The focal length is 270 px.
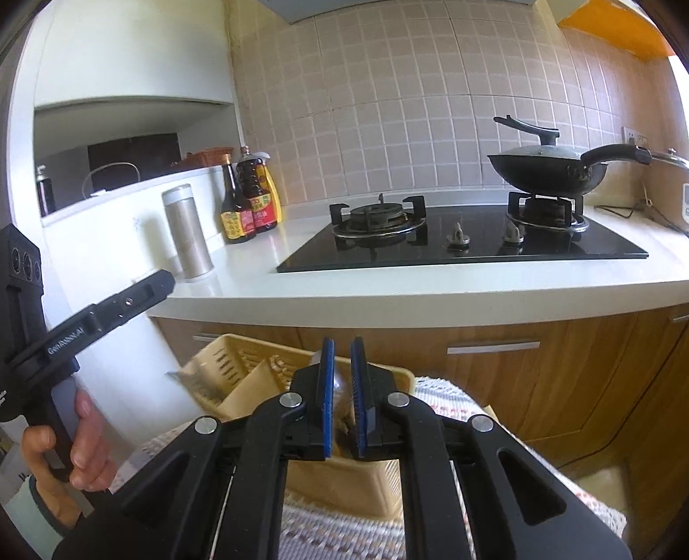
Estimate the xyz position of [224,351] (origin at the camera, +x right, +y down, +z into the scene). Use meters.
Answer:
(-0.117, 0.070, 0.241)

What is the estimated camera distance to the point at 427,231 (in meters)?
0.531

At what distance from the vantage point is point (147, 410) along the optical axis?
467 millimetres

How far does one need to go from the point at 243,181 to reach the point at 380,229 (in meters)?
0.489

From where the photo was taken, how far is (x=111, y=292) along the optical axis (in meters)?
0.425

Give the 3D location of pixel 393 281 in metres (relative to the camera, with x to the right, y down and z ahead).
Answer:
(0.066, 0.002, 0.361)

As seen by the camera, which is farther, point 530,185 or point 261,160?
point 261,160

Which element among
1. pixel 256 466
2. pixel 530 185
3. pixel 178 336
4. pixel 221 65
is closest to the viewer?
pixel 256 466

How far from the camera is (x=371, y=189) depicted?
864 mm

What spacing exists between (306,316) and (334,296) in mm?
56

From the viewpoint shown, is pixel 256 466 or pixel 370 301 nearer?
pixel 256 466

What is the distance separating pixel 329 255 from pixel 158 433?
61.4 centimetres

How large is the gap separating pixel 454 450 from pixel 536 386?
1.438 ft

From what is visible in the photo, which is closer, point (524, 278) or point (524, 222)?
point (524, 278)

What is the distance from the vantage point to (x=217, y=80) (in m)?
0.691

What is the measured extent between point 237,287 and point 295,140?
0.643 meters

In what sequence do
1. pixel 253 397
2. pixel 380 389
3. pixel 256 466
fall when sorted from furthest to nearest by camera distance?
pixel 253 397, pixel 380 389, pixel 256 466

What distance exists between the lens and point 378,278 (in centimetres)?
38.0

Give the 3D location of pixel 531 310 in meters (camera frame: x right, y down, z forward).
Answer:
(0.239, 0.038, 0.286)

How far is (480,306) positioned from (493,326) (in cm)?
4.5

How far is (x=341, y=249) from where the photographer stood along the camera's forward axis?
20.33 inches

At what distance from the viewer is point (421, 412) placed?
0.070 meters

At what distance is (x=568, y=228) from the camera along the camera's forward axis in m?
0.415
